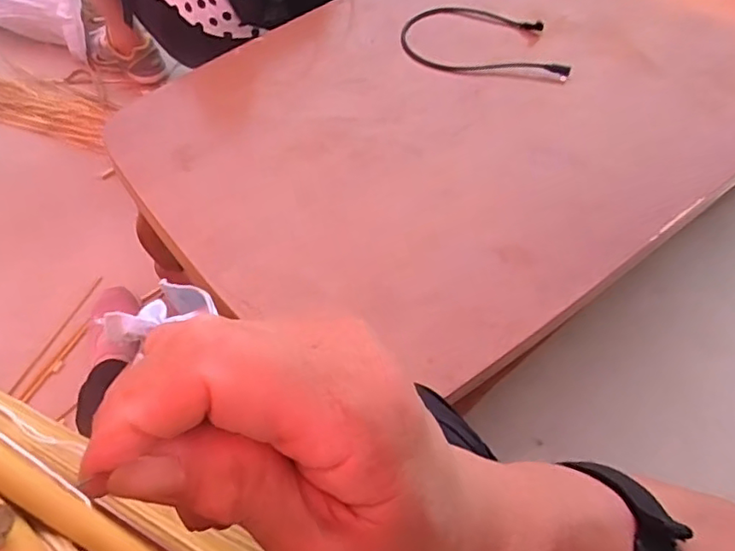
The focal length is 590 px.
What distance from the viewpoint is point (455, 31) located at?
89.2 centimetres

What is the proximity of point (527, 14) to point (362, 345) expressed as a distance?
921 mm

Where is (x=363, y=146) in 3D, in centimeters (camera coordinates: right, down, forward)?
(-1.0, -16.3, 76.2)

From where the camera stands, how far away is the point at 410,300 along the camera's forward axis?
64.1 centimetres

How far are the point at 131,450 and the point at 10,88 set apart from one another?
59.61 inches

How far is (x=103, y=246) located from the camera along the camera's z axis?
3.497 feet

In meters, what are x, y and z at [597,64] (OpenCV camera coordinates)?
(0.314, -0.294, 0.892)

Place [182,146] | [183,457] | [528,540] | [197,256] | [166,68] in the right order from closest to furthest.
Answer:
[183,457]
[528,540]
[197,256]
[182,146]
[166,68]

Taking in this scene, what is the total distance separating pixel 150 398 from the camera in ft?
0.39

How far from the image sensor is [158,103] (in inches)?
29.70

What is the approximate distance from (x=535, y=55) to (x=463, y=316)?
1.561 ft

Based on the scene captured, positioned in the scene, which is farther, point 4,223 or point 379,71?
point 4,223

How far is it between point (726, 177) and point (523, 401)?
0.40 m

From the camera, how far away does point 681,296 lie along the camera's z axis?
112.2cm

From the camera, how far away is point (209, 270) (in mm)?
614

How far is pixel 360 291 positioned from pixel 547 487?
42.5cm

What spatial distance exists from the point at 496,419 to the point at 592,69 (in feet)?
1.73

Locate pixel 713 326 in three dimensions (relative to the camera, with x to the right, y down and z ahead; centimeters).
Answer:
(58.8, 9.1, 112.0)

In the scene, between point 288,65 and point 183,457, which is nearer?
point 183,457

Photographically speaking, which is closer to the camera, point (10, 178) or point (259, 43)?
point (259, 43)

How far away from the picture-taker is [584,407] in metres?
0.96

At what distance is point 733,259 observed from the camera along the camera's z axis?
3.985 feet

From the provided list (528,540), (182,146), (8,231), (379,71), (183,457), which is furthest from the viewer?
(8,231)
